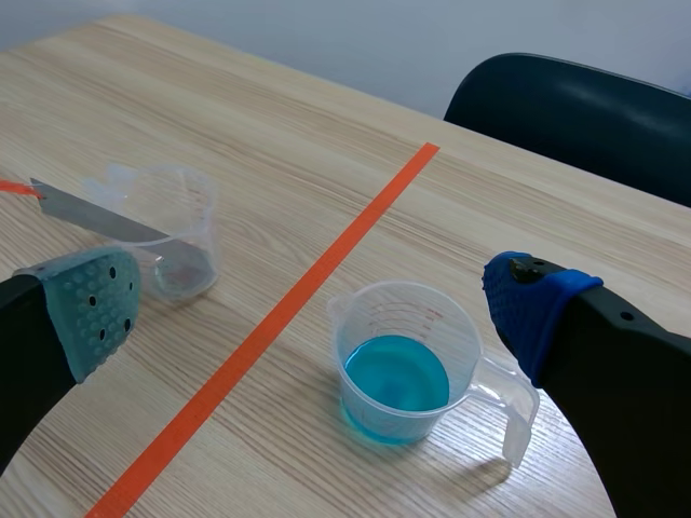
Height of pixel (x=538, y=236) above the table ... 0.00 m
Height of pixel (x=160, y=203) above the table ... 0.05 m
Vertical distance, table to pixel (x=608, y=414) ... 0.24 m
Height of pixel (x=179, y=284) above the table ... 0.03 m
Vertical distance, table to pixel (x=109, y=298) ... 0.23 m
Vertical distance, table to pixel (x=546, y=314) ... 0.24 m
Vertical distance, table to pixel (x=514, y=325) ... 0.22 m
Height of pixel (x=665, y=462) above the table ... 0.24 m
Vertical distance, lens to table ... 0.31 m
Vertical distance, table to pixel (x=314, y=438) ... 0.00 m
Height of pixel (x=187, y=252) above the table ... 0.06 m
